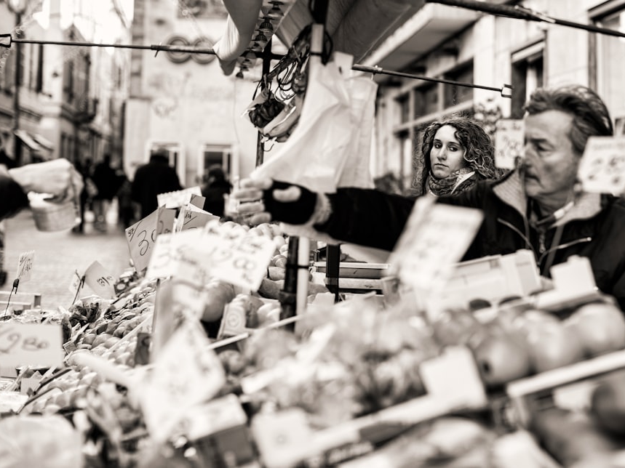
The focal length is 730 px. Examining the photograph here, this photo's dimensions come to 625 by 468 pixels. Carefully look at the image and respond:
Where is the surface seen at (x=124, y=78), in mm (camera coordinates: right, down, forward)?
(-15880, -13092, 61547)

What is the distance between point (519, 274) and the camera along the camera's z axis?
6.24ft

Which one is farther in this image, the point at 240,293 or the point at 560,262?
the point at 240,293

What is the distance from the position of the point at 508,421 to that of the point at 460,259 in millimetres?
1136

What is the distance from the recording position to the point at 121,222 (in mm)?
19425

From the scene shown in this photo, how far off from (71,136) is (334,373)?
134 ft

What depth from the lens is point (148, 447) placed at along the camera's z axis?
157 centimetres

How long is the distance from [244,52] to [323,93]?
6.74 ft

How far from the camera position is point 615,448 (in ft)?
4.19

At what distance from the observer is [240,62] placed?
4.46 meters

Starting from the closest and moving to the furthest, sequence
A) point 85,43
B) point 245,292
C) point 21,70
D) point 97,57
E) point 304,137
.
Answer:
1. point 304,137
2. point 245,292
3. point 85,43
4. point 21,70
5. point 97,57

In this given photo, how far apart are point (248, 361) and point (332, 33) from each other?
152 centimetres

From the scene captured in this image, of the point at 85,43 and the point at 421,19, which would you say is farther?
the point at 421,19

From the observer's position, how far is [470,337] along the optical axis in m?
1.47

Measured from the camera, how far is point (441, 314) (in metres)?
1.62

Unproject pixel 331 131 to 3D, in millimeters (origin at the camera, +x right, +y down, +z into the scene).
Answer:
(58, -314, 2234)

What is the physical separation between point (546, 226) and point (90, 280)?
255 cm

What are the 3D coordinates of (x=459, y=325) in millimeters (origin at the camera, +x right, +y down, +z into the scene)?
(303, 188, 1494)

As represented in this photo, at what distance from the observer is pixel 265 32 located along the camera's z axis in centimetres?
364

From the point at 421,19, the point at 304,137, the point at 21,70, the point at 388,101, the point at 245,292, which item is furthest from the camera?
the point at 21,70

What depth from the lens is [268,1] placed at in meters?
3.06

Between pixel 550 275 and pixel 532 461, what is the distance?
1.12 m

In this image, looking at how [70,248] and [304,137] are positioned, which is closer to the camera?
[304,137]
